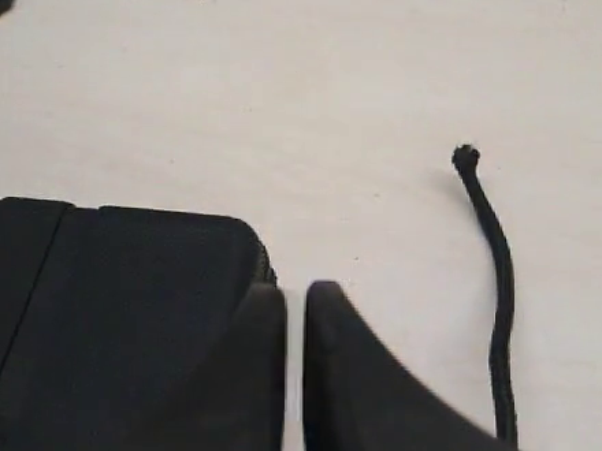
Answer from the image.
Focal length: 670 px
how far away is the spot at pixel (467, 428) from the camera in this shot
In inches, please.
2.9 inches
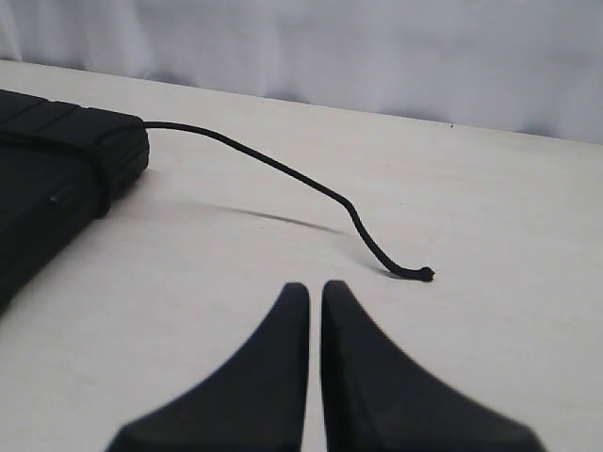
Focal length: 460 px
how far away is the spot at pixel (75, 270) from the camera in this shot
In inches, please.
14.7 inches
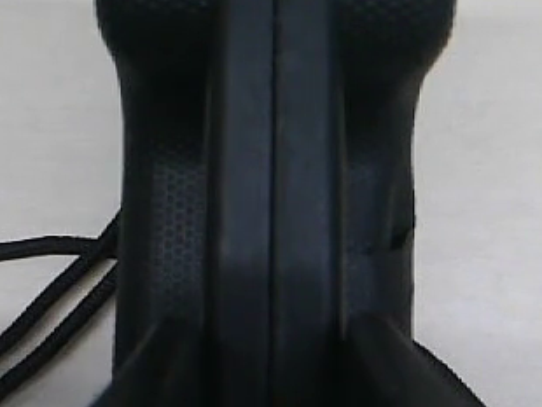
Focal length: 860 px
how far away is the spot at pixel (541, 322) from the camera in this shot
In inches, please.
13.6 inches
